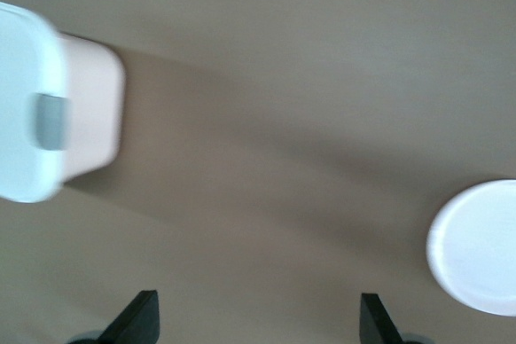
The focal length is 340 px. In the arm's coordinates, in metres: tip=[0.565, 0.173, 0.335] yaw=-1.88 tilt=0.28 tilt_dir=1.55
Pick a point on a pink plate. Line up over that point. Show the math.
Pink plate: at (501, 247)
Where the gripper would land: (340, 172)
Error right in the picture ≈ 0.212 m
Error up in the picture ≈ -0.093 m
Picture right, in the arm's axes = (cos(yaw), sin(yaw)) = (cos(-1.88), sin(-1.88)) = (-0.304, -0.953)
Picture up, in the arm's axes = (-sin(yaw), cos(yaw)) = (0.953, -0.304)
Move = error right · picture right + error up · picture up = 0.212 · (-0.304, -0.953) + (-0.093) · (0.953, -0.304) = (-0.153, -0.174) m
Target = tip + move = (0.565, 0.173) + (-0.153, -0.174) = (0.412, -0.001) m
Length of the move = √((-0.153)² + (-0.174)²) = 0.232 m
Lined up before the move (within 0.02 m)? 0.232 ≥ 0.02, so no
